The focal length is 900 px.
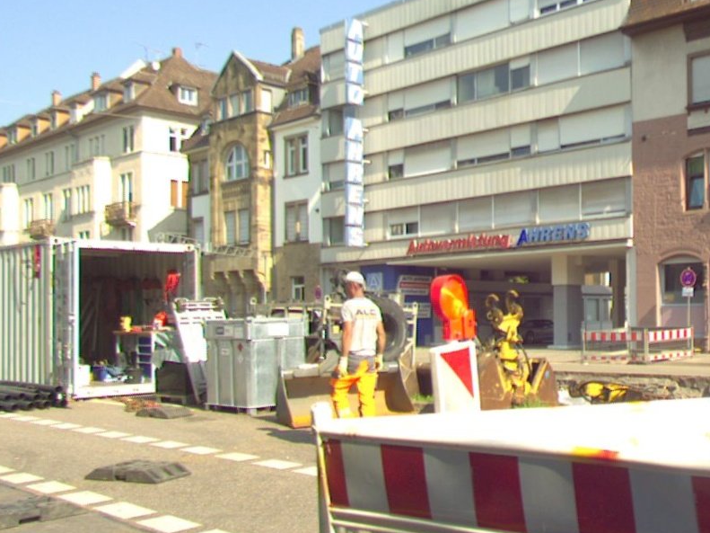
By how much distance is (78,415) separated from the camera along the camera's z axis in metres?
14.4

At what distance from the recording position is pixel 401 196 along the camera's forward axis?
42745 millimetres

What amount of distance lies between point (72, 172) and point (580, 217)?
153 ft

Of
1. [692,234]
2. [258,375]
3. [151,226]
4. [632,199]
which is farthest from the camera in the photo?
[151,226]

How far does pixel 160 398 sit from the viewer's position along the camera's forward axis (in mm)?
14961

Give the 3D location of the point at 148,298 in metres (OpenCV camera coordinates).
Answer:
(-3.86, 0.63, 18.47)

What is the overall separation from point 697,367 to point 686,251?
230 inches

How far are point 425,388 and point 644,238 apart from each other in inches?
807

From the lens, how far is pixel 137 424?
1258 cm

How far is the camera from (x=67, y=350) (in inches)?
581

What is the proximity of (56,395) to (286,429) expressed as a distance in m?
5.31

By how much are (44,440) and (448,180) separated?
30.3 metres

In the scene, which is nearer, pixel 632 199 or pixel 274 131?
pixel 632 199

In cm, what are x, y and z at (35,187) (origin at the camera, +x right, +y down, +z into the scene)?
(-2479, -606, 7865)

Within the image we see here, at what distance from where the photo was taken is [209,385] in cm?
1433

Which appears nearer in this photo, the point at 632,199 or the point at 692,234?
the point at 692,234

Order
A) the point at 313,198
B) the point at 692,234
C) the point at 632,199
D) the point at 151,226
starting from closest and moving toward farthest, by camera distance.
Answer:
the point at 692,234
the point at 632,199
the point at 313,198
the point at 151,226

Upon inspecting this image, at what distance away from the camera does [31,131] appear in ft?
265

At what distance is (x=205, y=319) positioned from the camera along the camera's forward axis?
14770 millimetres

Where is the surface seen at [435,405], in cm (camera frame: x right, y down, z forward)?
(110, 182, 1207)

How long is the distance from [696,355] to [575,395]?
21041mm

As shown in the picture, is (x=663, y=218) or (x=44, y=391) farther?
(x=663, y=218)

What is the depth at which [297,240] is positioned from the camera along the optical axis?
163 ft
